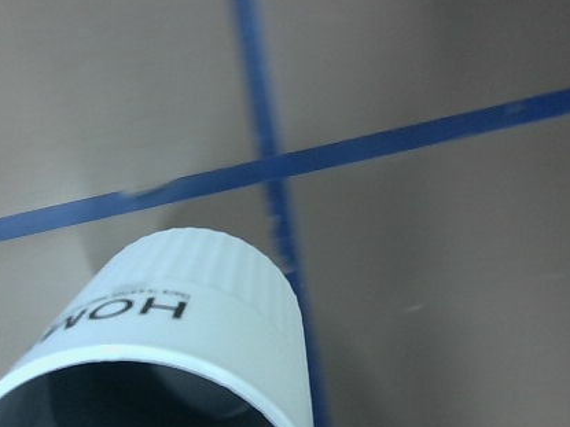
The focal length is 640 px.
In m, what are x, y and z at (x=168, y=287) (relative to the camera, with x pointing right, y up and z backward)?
(-0.028, -0.018, -0.151)

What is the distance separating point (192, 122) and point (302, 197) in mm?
56

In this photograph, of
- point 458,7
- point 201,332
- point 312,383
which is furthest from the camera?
point 312,383

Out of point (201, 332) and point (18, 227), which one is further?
point (18, 227)

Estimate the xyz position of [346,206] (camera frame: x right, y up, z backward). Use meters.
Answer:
(0.026, 0.003, -0.274)

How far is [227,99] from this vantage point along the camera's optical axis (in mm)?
266

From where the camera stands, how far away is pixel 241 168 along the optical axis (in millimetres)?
271

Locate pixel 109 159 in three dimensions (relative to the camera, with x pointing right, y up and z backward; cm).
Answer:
(-7.5, 2.3, -27.0)

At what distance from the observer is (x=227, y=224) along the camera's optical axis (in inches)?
10.81

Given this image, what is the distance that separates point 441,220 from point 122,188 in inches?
5.40

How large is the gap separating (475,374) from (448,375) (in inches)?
0.48

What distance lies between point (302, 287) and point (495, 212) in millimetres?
88

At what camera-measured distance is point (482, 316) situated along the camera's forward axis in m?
0.28

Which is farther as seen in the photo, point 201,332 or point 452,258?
point 452,258

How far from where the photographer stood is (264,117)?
26.8cm

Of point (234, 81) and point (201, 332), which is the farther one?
point (234, 81)

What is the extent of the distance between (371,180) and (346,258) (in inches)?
1.39

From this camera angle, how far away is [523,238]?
0.28 metres

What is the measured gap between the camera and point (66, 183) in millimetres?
271

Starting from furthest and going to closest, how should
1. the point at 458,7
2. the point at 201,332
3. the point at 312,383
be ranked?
the point at 312,383, the point at 458,7, the point at 201,332

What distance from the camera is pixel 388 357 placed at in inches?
11.25

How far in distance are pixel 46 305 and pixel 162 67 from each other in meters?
0.12

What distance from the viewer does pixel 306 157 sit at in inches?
10.65
